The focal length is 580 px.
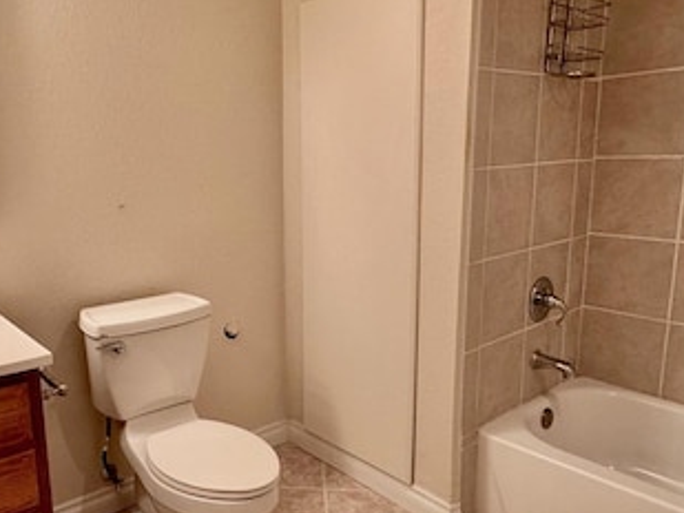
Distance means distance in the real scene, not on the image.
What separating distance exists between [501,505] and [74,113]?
6.33ft

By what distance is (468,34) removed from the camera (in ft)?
5.96

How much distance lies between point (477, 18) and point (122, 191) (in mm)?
1217

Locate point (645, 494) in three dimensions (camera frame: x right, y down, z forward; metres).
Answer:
(0.80, 0.66, 1.84)

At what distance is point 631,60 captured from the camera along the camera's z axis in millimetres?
2363

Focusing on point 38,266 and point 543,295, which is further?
point 543,295

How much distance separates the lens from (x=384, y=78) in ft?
6.70

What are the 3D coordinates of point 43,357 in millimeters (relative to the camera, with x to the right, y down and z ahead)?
(-710, 240, 1262)

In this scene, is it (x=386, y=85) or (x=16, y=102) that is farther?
(x=386, y=85)

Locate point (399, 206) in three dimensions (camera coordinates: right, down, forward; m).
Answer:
(0.17, -0.17, 2.07)

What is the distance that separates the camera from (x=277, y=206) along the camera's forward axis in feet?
8.01

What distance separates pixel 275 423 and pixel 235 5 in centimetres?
175

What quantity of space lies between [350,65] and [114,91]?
2.74 ft

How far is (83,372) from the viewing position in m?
1.87

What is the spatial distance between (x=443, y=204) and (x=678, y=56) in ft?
3.26

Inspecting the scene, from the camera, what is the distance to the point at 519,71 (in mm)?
2016

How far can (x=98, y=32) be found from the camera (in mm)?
1780

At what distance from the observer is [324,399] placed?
97.0 inches

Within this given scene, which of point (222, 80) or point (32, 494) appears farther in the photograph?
point (222, 80)

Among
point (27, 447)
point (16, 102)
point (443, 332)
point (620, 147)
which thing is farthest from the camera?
point (620, 147)

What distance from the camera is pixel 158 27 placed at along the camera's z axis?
194 centimetres

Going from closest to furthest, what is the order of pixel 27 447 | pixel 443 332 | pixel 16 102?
pixel 27 447 < pixel 16 102 < pixel 443 332

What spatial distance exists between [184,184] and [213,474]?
104cm
